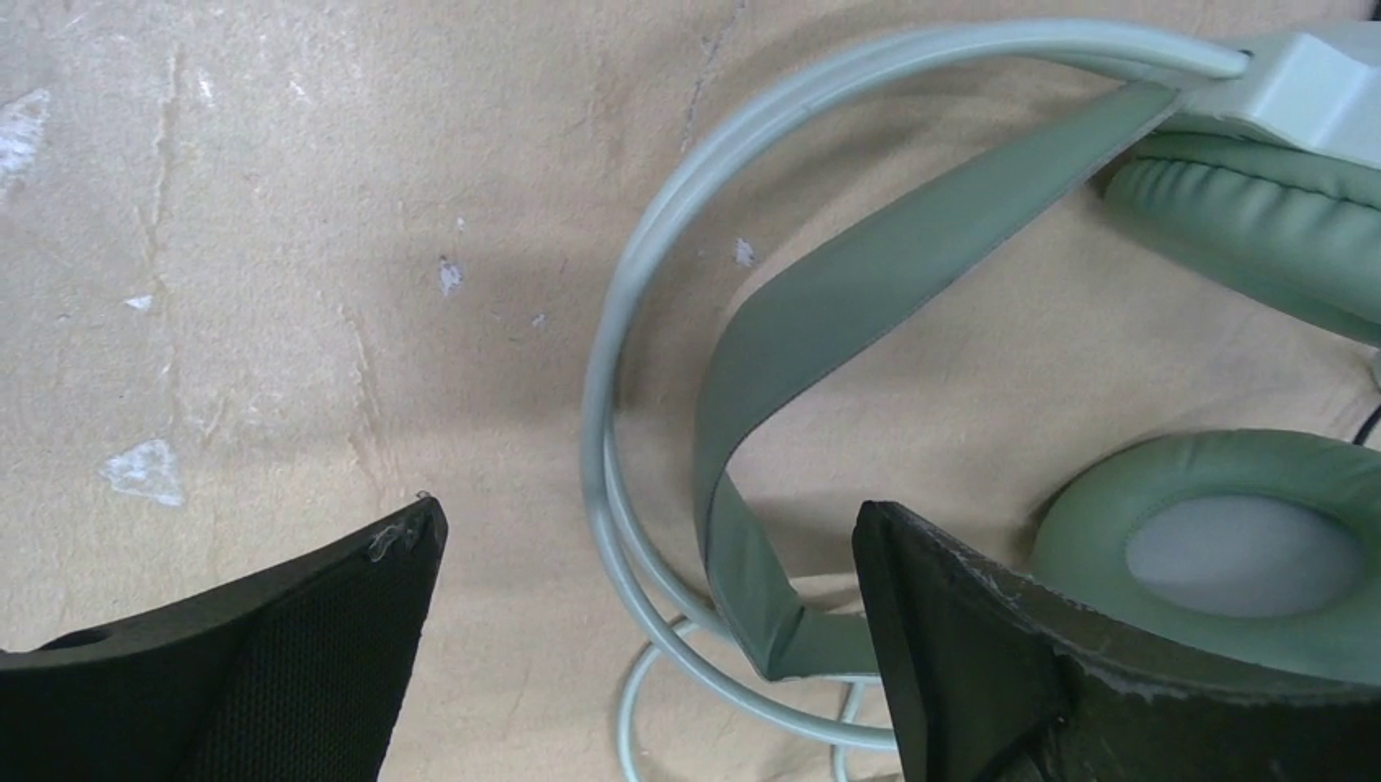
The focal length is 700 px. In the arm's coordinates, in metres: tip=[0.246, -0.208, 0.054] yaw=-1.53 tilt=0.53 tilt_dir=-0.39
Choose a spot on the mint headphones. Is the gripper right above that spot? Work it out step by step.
Mint headphones: at (1235, 134)
Going straight down, the gripper lands at: (631, 434)
Offset right in the picture: about 0.108 m
Offset up in the picture: about 0.077 m
Picture right, in the arm's axes = (cos(yaw), sin(yaw)) = (cos(-1.53), sin(-1.53)) = (0.041, -0.999)
Picture up, in the arm's axes = (-sin(yaw), cos(yaw)) = (0.999, 0.041)
Move = offset right * picture right + offset up * picture up = 0.108 * (0.041, -0.999) + 0.077 * (0.999, 0.041) = (0.081, -0.105) m
Goal = tip + move = (0.246, -0.208) + (0.081, -0.105) = (0.327, -0.313) m
Distance to move = sqrt(0.081^2 + (-0.105)^2) = 0.133 m
Lined up (within 0.02 m)? 0.133 >= 0.02, so no
